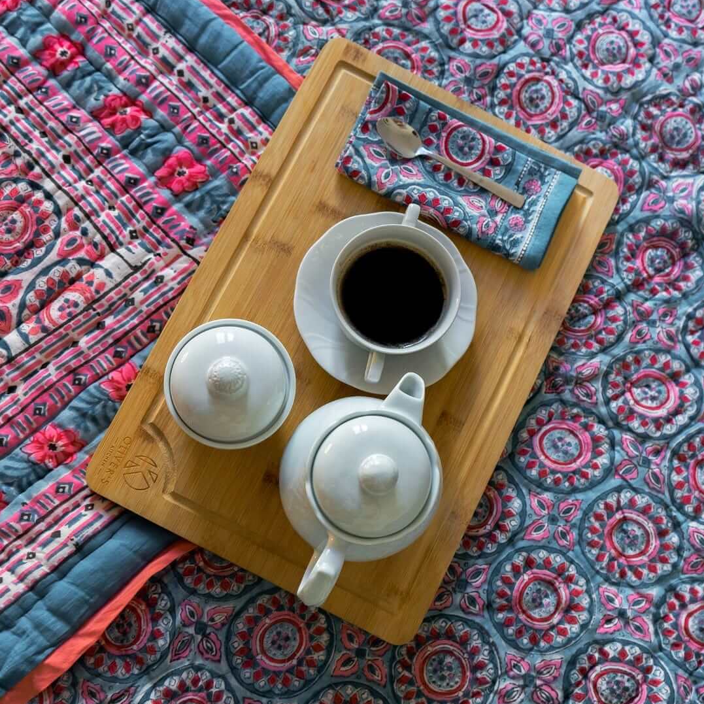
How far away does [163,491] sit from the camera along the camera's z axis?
77 centimetres

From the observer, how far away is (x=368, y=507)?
1.98 ft

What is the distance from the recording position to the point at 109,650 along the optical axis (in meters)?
0.82

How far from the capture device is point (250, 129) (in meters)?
0.91

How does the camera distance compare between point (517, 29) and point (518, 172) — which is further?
point (517, 29)

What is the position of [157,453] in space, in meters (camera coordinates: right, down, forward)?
(-0.21, 0.11, 0.77)

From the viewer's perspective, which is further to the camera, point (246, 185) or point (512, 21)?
point (512, 21)

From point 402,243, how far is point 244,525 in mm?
336

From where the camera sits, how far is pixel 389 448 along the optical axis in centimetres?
61

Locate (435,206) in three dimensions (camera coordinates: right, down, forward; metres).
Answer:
(0.09, -0.16, 0.79)

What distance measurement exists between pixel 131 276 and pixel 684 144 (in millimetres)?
722

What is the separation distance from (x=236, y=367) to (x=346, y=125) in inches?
13.0

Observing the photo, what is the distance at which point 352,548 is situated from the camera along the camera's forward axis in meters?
0.64

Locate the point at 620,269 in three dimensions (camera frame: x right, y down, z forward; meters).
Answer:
(0.34, -0.10, 0.90)

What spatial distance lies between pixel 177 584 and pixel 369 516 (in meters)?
0.34

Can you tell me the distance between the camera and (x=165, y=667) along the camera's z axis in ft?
2.70

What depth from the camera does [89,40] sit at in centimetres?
91

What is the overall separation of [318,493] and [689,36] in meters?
0.79

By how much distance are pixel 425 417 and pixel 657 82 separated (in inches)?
22.0

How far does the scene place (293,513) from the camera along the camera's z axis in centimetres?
67
